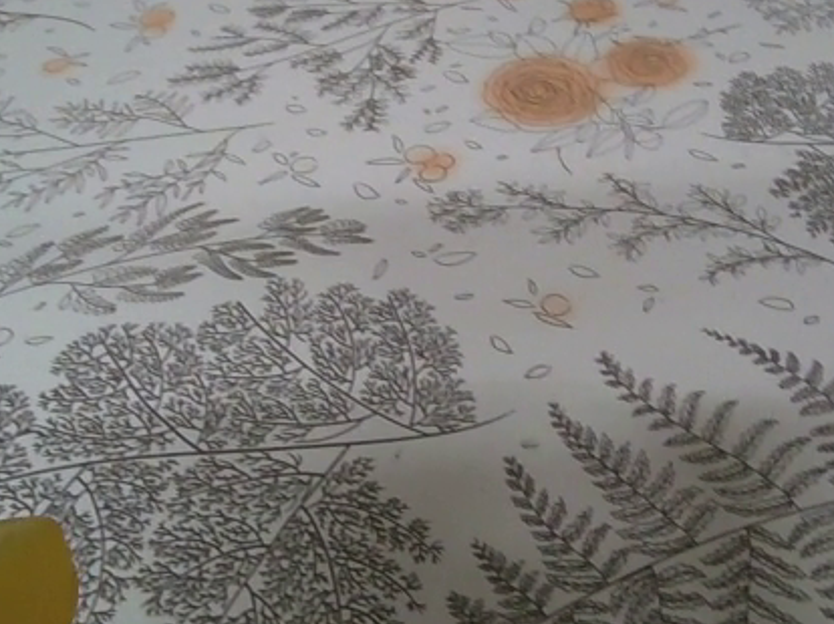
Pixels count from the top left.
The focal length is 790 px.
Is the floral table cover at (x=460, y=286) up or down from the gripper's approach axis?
down

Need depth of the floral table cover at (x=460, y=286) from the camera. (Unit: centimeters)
22

